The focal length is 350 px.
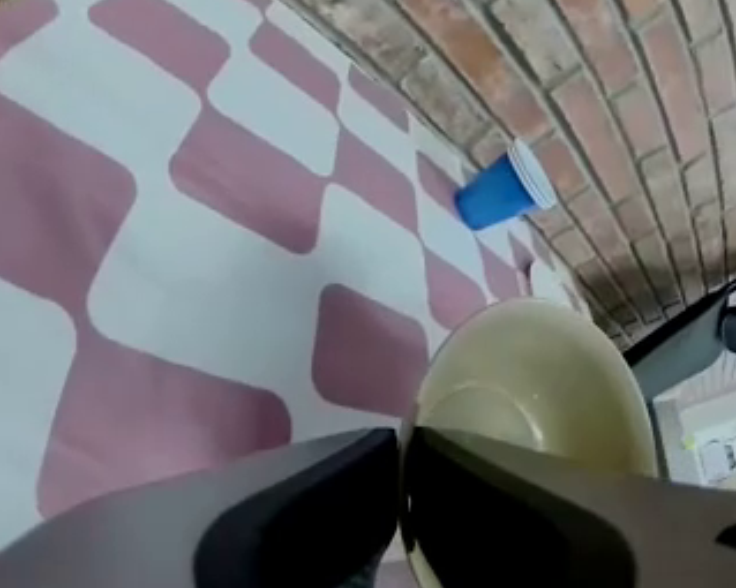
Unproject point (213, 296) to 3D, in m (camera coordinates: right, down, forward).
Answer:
(-0.065, 0.002, 0.143)

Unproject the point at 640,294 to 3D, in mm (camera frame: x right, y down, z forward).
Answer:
(632, 11, 679)

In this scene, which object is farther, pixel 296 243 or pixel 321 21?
pixel 321 21

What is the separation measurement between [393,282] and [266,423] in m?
0.12

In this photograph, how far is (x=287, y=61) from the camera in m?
0.24

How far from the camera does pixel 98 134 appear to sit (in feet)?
0.41

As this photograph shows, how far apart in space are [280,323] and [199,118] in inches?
4.65

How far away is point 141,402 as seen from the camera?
110 millimetres

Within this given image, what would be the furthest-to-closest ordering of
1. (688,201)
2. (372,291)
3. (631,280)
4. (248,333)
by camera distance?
1. (631,280)
2. (688,201)
3. (372,291)
4. (248,333)

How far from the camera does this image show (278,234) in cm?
17.8

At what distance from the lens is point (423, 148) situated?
34.7 cm

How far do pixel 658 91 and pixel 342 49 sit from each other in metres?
0.38

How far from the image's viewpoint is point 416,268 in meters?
0.25

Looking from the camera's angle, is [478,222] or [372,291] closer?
[372,291]

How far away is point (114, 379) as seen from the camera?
10.6 cm

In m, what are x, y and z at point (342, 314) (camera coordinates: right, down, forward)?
(-0.014, 0.011, 0.188)

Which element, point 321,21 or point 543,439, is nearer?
point 543,439

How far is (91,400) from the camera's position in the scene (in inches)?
3.90

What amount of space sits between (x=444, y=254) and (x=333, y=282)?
0.13 metres

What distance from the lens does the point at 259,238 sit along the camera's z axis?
0.17 m

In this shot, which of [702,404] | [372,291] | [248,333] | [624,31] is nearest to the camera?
[248,333]

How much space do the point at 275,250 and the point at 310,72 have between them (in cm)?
17.9

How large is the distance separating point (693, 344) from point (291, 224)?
0.86m
